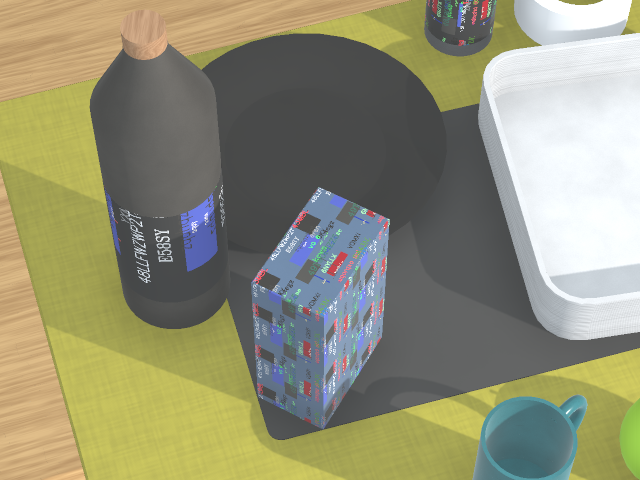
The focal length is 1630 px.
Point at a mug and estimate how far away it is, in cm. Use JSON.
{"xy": [529, 439], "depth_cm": 120.7}
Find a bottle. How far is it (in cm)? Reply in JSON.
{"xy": [162, 177], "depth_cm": 113.5}
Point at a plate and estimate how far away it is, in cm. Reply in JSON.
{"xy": [321, 133], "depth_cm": 140.9}
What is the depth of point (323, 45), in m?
1.45
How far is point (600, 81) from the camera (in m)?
1.44
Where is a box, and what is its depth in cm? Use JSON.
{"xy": [320, 306], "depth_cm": 112.0}
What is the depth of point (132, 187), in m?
1.15
